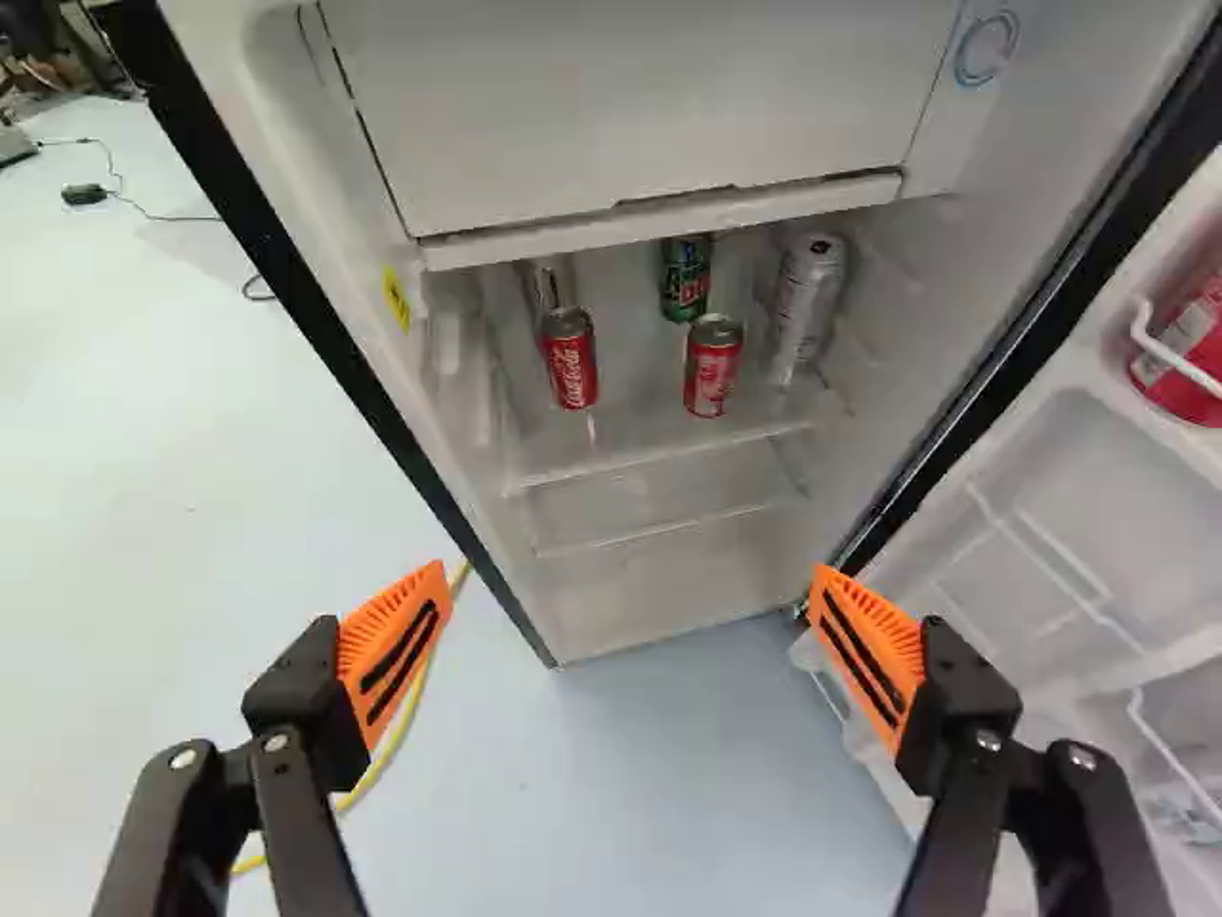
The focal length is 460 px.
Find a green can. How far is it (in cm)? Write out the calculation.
Location: (686, 281)
Opposite edges: (659, 279), (709, 279)
Apparent span = 709 - 659 = 50 px
True span ≈ 6.4 cm
Depth = focal length × true span / apparent span = 460 × 6.4 / 50 = 58.9 cm
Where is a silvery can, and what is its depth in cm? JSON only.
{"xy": [548, 285], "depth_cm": 51.0}
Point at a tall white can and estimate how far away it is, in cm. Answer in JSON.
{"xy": [808, 304], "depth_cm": 46.4}
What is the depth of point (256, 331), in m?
1.332
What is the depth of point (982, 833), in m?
0.086
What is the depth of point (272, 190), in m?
0.173
